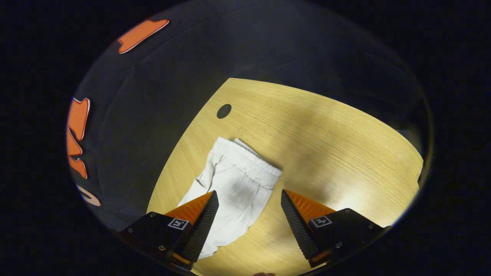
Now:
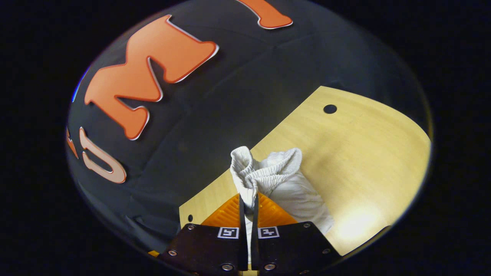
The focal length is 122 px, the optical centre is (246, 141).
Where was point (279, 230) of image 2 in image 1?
on the gripper
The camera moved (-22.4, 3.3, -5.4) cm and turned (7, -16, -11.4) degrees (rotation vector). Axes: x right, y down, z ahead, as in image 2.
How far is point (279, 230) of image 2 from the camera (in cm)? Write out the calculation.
Same point in image 1: it moves with the camera, so can't triangulate
Depth ≈ 6.0 cm
